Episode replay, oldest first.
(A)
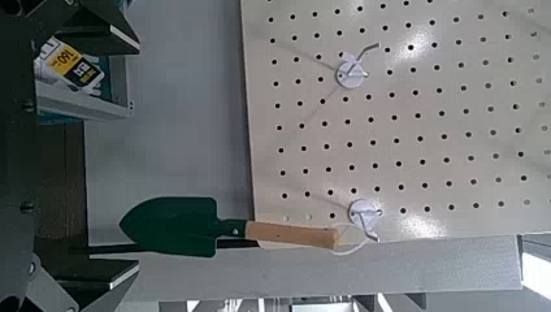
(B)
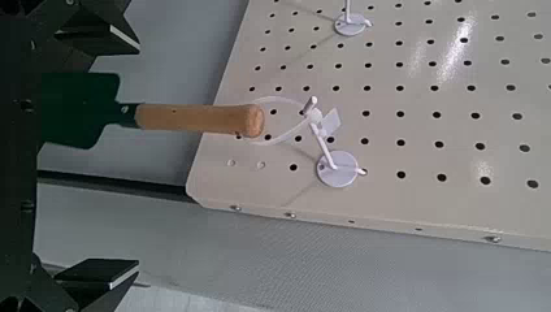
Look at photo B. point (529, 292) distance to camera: 19 centimetres
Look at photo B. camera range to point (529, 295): 19 centimetres
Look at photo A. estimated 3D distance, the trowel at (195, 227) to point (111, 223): 22 centimetres
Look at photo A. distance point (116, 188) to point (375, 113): 38 centimetres
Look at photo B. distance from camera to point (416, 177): 22 centimetres
